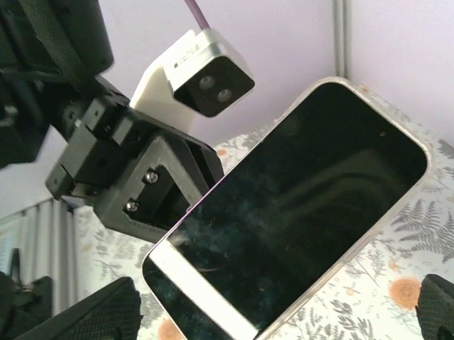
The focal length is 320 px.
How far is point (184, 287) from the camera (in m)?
0.159
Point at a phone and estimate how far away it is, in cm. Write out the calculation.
Pixel: (258, 243)
Endpoints: (179, 327), (387, 115)
Size in the image = √((387 - 179)² + (327 - 115)²) = 297 px
True size ≈ 14.5 cm
Depth = focal length · true size / size in the image = 320 · 14.5 / 297 = 15.6 cm
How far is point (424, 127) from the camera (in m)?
0.657
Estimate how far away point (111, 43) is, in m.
0.564
